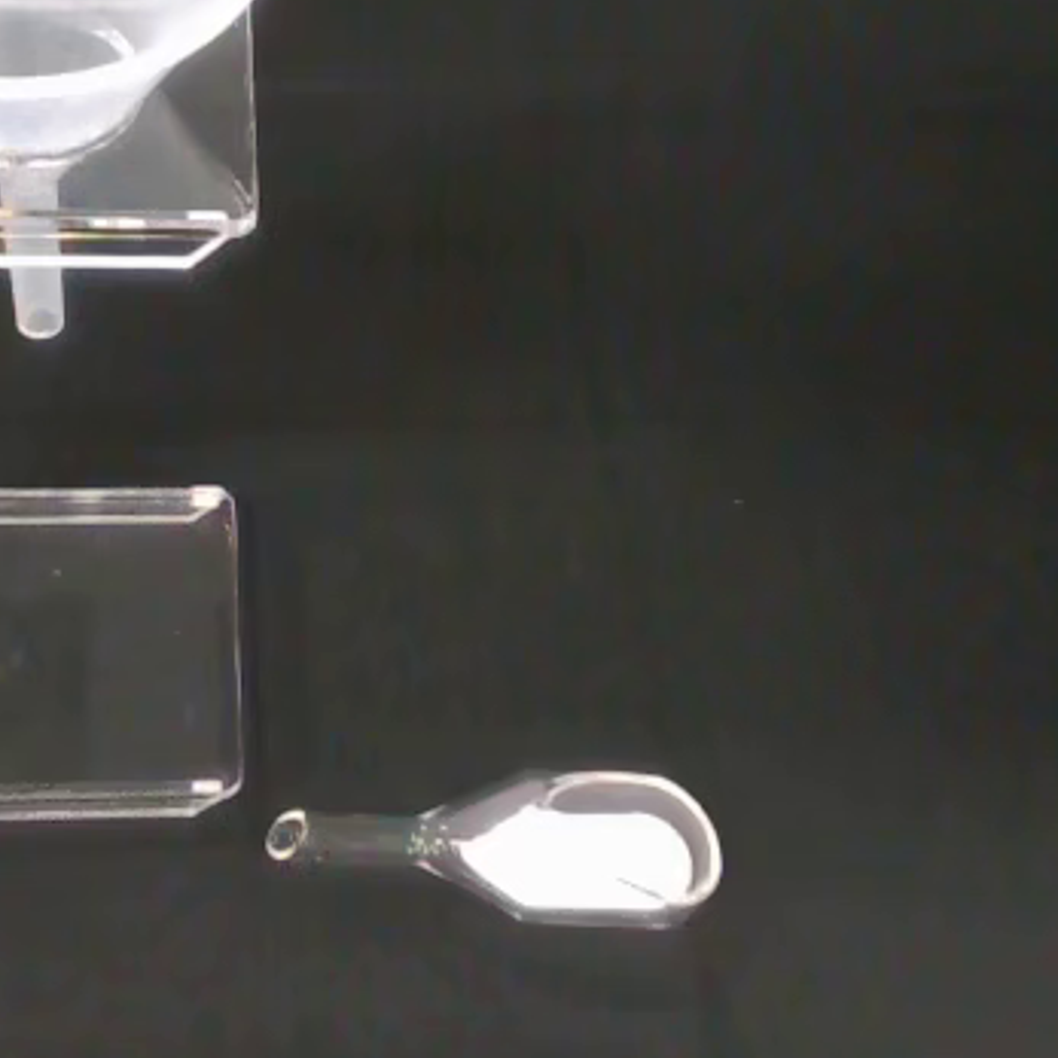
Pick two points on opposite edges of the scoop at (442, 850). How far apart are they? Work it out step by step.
Real span ≈ 10.8 cm
Edges: (266, 850), (718, 850)
Span in pixels = 718 − 266 = 452 px
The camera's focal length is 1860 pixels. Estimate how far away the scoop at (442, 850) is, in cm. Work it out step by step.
Depth = focal length × real span ÷ span in pixels = 1860 × 10.8 ÷ 452 = 44.4 cm
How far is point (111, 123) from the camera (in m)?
0.317
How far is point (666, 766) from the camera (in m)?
0.472
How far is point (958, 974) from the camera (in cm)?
44.2
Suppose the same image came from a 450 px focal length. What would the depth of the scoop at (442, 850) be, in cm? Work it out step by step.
Depth = focal length × real span ÷ span in pixels = 450 × 10.8 ÷ 452 = 10.8 cm
